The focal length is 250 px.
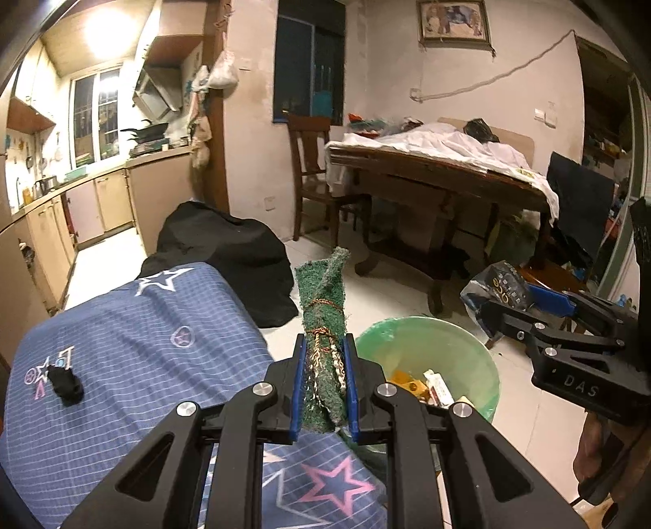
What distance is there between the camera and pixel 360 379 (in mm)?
76

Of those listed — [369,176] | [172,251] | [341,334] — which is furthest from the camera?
[172,251]

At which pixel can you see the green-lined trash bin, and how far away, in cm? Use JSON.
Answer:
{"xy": [480, 349], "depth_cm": 34.9}

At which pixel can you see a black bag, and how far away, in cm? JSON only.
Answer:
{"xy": [228, 252], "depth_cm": 112.9}

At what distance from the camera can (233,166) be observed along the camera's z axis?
1.35 metres

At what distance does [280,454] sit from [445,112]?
2.09 m

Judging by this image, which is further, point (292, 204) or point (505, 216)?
point (292, 204)

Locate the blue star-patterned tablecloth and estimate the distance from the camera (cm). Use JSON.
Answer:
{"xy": [142, 346], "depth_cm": 29.9}

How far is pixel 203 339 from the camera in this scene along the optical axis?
0.32m

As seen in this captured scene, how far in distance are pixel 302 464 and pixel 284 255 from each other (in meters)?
1.34

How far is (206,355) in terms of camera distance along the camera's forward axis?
30.2cm

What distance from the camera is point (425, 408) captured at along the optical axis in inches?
2.54

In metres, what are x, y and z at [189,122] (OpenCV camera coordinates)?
(-0.813, -0.938, 1.131)

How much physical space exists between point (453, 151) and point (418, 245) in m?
0.55

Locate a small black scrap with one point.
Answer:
(65, 385)

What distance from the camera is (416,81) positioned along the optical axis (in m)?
1.43

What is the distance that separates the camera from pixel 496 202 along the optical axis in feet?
1.90

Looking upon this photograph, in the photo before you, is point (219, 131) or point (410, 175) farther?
point (219, 131)

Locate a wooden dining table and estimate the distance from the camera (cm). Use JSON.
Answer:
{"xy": [440, 179], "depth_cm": 65.6}

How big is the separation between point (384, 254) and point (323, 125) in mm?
1116

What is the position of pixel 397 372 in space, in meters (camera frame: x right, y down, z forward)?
(0.142, 0.183, 0.447)

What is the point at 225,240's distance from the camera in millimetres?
1171
